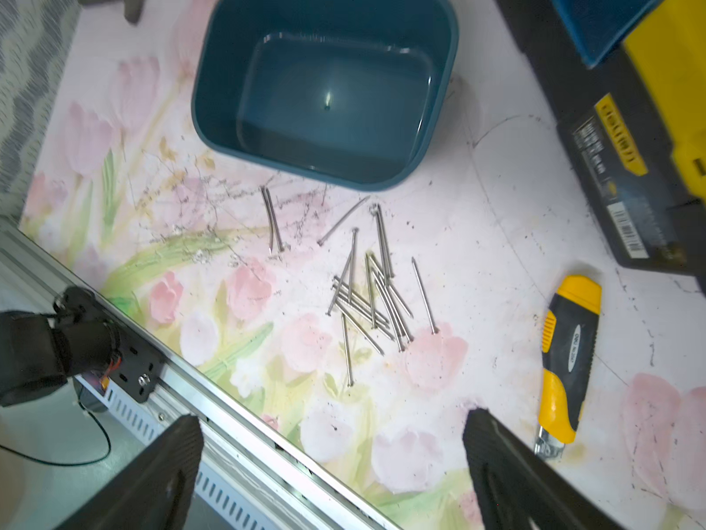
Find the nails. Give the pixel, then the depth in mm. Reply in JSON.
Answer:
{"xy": [370, 299], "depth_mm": 320}

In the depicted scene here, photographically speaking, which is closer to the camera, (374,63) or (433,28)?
(433,28)

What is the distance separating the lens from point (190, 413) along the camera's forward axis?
375mm

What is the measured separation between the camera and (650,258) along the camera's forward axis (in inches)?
8.93

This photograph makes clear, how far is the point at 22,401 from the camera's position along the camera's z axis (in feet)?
0.958

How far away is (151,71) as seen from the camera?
0.382 metres

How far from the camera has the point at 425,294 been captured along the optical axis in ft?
1.018

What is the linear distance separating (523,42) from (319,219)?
242mm

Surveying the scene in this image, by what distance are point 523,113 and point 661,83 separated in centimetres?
14.8

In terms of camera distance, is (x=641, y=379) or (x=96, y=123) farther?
(x=96, y=123)

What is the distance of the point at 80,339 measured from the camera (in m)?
0.350

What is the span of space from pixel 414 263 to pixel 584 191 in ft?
0.501

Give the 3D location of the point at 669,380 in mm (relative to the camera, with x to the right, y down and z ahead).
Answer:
(261, 89, 270)

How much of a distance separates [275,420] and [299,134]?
31.4 cm

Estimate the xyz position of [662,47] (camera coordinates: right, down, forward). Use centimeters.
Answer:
(13.9, -9.2, 14.4)

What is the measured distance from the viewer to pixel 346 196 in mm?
326

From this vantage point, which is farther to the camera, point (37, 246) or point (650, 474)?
point (37, 246)

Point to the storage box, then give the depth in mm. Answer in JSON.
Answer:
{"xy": [217, 91], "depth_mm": 312}

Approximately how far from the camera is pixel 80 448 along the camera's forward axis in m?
0.416
